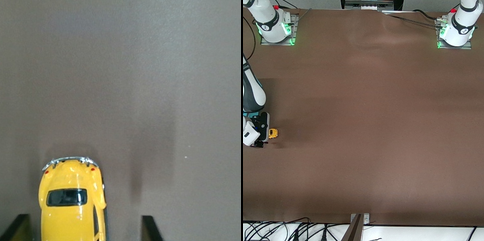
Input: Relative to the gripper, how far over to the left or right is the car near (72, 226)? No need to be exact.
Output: 1 cm left
